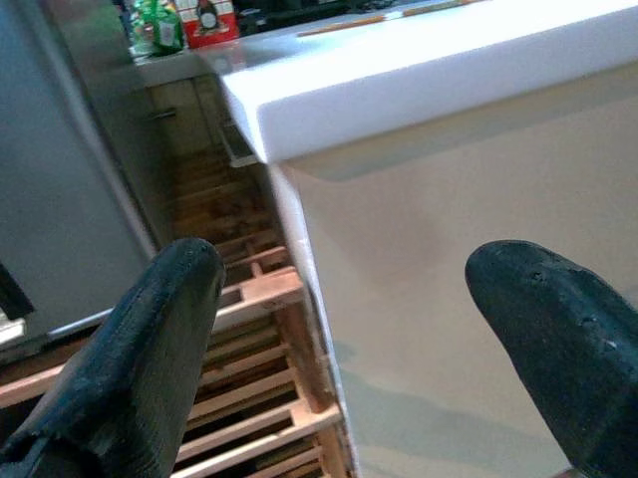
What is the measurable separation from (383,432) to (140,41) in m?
0.792

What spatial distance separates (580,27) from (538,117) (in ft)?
0.182

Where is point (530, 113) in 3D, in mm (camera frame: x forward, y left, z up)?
(273, -144, 83)

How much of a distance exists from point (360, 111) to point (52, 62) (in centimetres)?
19.3

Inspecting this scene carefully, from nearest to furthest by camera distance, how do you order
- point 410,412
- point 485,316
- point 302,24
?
point 485,316
point 410,412
point 302,24

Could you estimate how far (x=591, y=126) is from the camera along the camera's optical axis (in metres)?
0.299

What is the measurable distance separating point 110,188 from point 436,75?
9.21 inches

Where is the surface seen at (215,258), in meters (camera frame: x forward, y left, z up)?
(0.098, 0.025, -0.006)

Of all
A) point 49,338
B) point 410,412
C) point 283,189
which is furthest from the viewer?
point 410,412

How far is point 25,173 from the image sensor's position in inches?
10.51

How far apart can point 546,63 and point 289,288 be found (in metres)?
0.248

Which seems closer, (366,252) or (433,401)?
(366,252)

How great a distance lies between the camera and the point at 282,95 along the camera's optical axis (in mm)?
222

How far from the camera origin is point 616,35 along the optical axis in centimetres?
25.5

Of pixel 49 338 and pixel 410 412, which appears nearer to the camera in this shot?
pixel 49 338

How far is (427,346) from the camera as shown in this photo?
14.95 inches

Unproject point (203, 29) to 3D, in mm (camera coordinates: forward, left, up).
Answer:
(789, 225, 402)

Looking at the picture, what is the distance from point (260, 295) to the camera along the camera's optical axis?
35.2 cm

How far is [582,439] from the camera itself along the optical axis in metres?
0.068

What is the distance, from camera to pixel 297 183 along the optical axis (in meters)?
0.253

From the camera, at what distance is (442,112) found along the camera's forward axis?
248 mm

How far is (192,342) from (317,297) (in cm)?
24.6
